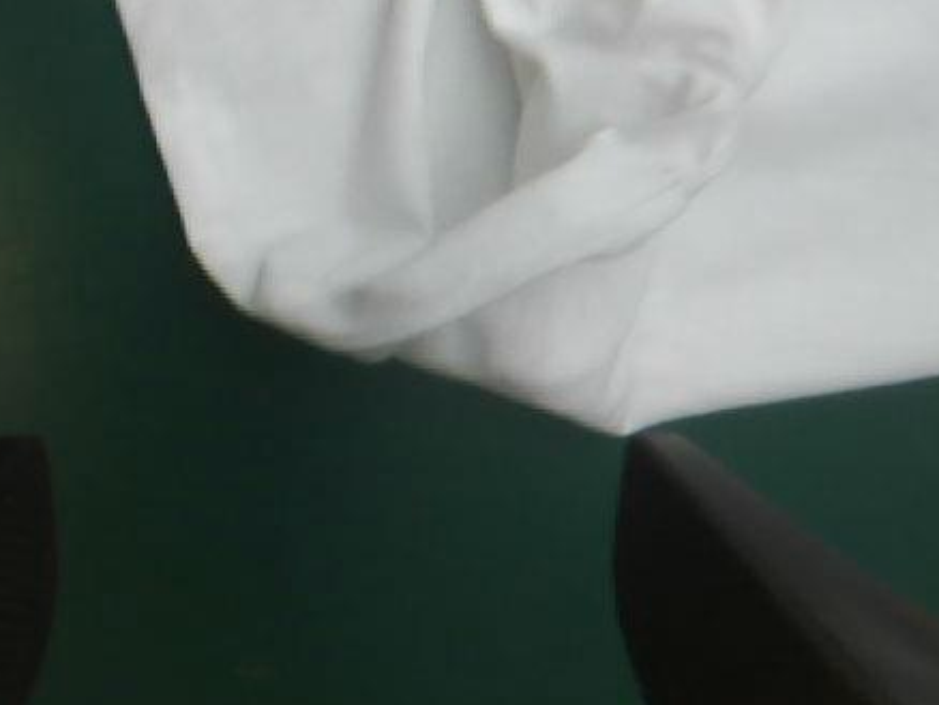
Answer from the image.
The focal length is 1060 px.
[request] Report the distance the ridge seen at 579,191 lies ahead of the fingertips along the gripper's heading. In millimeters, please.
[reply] Approximately 99 millimeters.
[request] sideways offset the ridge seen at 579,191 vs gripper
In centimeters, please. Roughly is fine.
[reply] Approximately 5 centimeters to the right.
